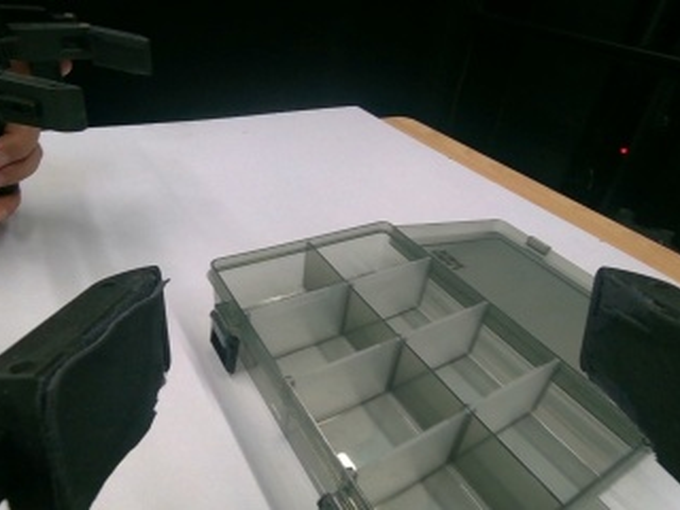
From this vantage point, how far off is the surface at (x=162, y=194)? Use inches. About 15.9 in.
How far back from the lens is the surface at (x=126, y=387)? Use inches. About 2.8 in.
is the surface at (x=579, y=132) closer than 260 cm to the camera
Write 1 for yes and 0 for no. 1
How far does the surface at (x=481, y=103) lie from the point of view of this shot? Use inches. About 56.9 in.
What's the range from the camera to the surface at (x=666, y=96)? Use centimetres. About 121.9 cm.
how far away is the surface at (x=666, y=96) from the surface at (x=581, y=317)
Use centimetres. About 122.3 cm.
